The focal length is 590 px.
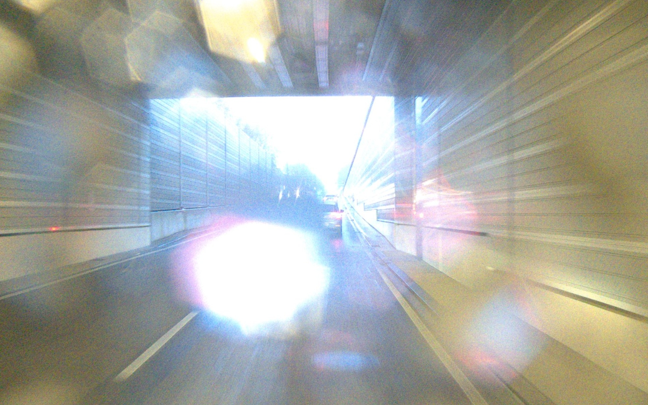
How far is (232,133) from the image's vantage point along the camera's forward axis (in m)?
36.1

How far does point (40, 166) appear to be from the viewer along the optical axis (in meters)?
12.1

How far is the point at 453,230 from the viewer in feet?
39.7

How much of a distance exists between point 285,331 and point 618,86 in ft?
14.3

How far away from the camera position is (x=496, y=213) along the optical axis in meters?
8.92

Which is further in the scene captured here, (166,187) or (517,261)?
(166,187)

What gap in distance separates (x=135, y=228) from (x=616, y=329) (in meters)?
15.1

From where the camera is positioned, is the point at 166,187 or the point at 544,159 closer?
the point at 544,159

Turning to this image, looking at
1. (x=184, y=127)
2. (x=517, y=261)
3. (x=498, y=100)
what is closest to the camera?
(x=517, y=261)

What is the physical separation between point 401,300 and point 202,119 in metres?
20.9

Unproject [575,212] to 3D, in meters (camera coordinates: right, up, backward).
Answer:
(2.63, -0.10, -6.12)

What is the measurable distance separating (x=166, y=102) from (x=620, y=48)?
19.2 m

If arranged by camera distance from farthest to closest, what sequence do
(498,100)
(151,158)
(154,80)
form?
(151,158) > (154,80) > (498,100)

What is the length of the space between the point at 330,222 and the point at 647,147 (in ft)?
67.5

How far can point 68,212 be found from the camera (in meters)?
13.2

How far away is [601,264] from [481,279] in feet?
14.2

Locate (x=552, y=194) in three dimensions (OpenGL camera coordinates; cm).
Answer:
(262, 9, -669)

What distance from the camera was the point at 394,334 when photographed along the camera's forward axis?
6908 millimetres

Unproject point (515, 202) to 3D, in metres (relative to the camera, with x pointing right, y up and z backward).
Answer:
(2.62, 0.01, -7.98)

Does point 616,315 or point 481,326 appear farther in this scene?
point 481,326

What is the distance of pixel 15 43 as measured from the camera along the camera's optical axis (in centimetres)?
1102

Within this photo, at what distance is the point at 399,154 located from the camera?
18.7m

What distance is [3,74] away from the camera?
1063 cm
